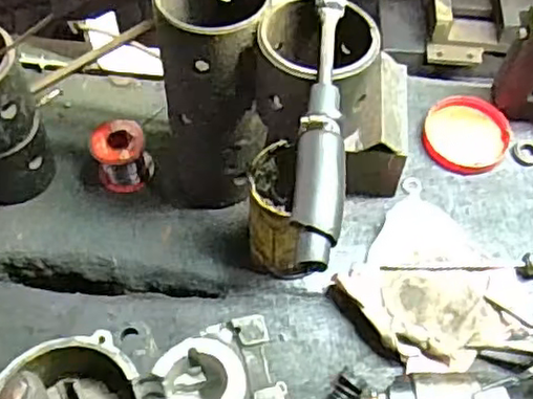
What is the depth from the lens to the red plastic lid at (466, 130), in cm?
69.8
